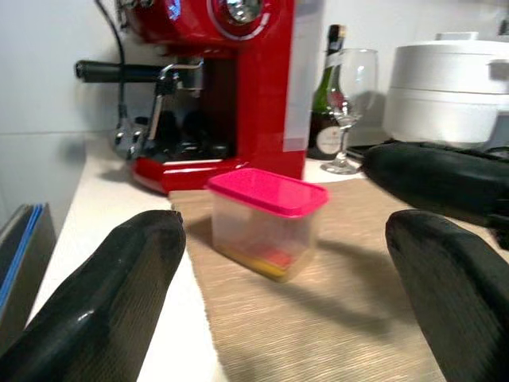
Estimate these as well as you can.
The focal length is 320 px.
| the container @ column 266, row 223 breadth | 9.3 centimetres |
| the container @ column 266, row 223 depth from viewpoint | 25.3 centimetres |
